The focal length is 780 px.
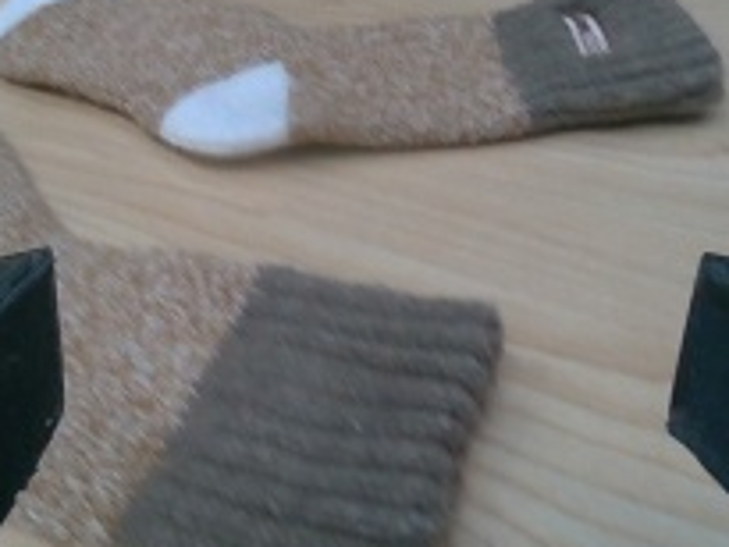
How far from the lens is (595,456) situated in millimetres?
176

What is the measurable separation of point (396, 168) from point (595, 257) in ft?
0.24

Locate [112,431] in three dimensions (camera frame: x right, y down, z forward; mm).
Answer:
(-57, 36, 171)

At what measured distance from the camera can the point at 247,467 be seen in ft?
0.52

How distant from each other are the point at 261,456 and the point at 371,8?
0.27 m

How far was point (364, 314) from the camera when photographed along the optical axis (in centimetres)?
18.5

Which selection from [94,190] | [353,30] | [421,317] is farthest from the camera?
[353,30]

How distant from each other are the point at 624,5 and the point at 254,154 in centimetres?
14.9

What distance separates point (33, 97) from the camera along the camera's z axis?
32.2 centimetres

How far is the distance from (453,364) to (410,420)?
16 millimetres

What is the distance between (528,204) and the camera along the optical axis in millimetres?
246

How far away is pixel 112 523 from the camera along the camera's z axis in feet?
0.51

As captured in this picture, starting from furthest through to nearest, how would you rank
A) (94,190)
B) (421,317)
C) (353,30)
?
1. (353,30)
2. (94,190)
3. (421,317)

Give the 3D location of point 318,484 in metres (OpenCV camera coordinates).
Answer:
(-0.009, 0.042, 0.153)

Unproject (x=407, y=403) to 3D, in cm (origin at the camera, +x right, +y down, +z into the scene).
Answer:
(0.8, 2.7, 16.4)

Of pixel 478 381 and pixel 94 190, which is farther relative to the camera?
pixel 94 190

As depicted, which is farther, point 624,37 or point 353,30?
point 353,30

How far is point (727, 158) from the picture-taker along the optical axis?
10.15 inches

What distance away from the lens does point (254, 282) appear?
19.9 centimetres

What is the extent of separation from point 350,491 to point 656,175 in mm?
157

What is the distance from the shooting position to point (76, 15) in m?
0.34

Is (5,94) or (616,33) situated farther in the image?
(5,94)

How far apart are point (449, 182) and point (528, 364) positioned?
0.263 ft
